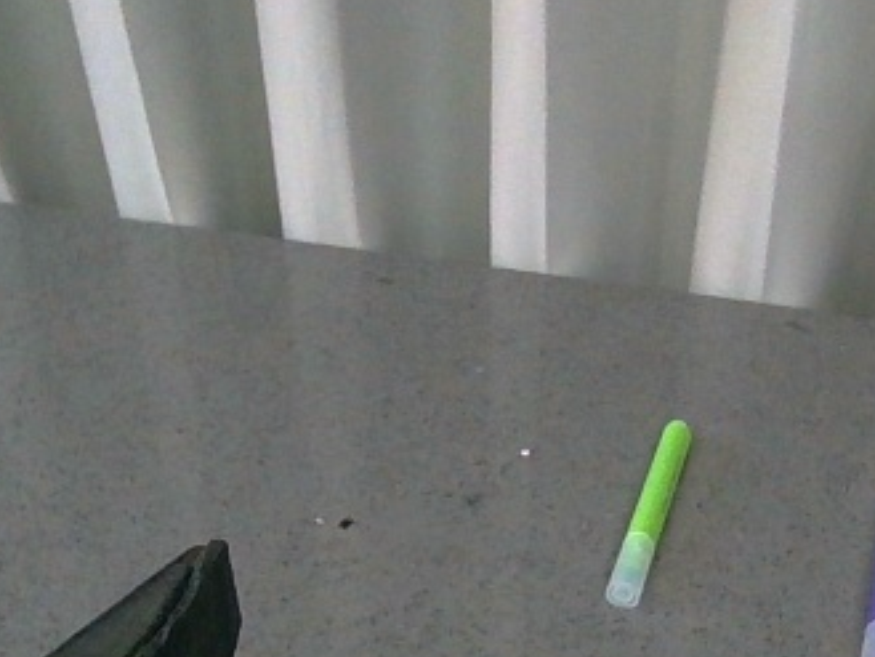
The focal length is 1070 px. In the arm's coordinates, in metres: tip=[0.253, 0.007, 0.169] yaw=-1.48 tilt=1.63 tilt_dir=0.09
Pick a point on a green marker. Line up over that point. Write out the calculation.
Green marker: at (647, 512)
Going straight down, the gripper lands: below the picture
Error right in the picture ≈ 0.042 m
Error up in the picture ≈ 0.349 m
Picture right, in the arm's axes = (cos(yaw), sin(yaw)) = (cos(-1.48), sin(-1.48)) = (0.091, -0.996)
Picture up, in the arm's axes = (-sin(yaw), cos(yaw)) = (0.996, 0.091)
Move = error right * picture right + error up * picture up = 0.042 * (0.091, -0.996) + 0.349 * (0.996, 0.091) = (0.351, -0.010) m
New position = tip + move = (0.253, 0.007) + (0.351, -0.010) = (0.604, -0.003) m
Distance to move = sqrt(0.351^2 + (-0.010)^2) = 0.351 m
Lined up already (within 0.02 m)? 0.351 >= 0.02, so no
